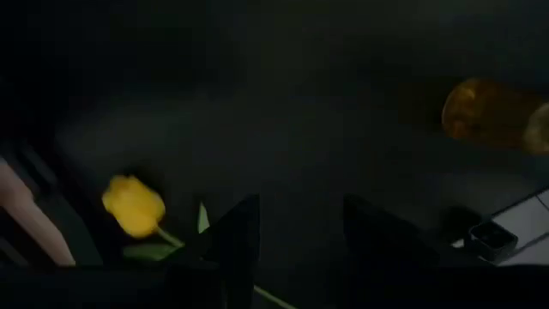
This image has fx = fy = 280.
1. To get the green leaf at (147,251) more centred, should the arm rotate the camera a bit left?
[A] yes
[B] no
[A] yes
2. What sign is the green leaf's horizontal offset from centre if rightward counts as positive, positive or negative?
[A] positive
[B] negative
[B] negative
